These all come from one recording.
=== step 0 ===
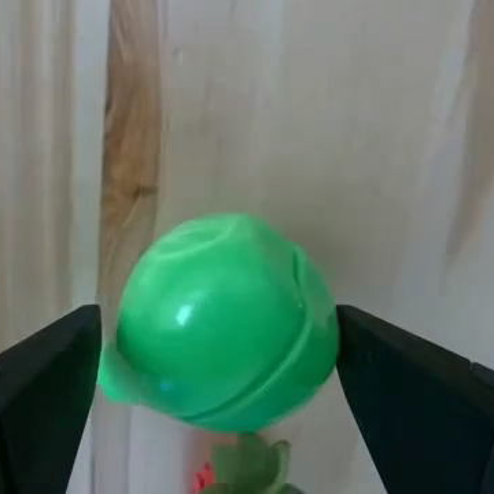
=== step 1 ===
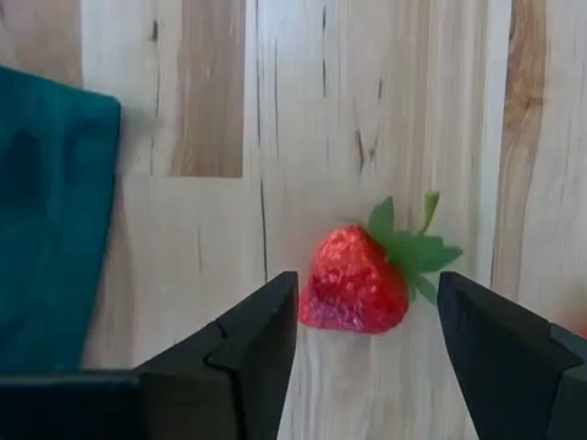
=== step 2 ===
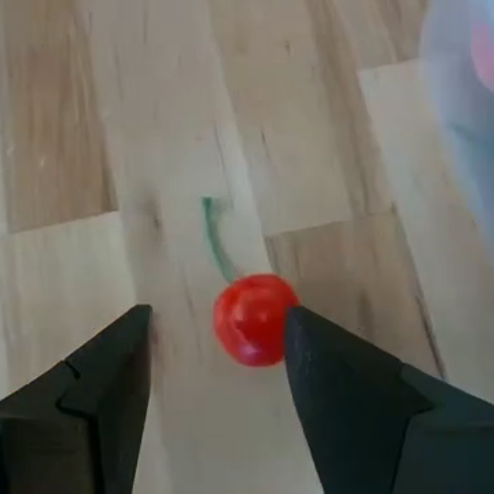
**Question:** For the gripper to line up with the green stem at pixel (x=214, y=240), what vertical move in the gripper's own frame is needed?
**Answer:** 1.0cm up.

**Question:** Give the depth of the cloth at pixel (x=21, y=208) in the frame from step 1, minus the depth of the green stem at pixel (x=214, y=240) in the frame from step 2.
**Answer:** -3.7cm.

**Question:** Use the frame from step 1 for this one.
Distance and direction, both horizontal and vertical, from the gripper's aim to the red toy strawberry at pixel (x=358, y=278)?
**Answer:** 0.5cm to the left; 0.2cm up.

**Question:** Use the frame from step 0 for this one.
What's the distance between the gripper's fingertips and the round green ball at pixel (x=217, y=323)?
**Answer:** About 2.2cm.

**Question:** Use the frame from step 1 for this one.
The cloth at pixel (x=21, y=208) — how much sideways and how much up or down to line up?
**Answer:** 9.6cm to the left; 2.3cm up.

